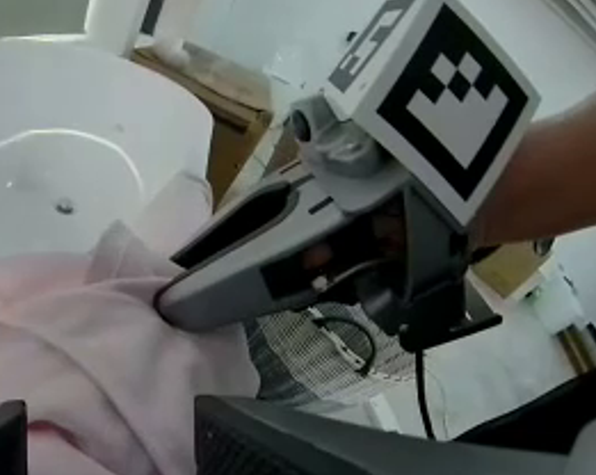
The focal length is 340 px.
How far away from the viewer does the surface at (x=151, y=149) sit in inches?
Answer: Approx. 33.7 inches
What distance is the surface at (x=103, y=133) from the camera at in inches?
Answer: Approx. 33.2 inches
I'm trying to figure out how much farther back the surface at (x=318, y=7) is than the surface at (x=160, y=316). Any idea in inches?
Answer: Approx. 112.2 inches
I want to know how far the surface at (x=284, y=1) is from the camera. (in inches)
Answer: Approx. 116.1 inches
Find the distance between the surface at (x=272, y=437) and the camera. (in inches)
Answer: Approx. 2.7 inches
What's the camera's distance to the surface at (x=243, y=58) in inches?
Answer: Approx. 124.9 inches
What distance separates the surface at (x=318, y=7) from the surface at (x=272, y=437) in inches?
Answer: Approx. 142.4 inches
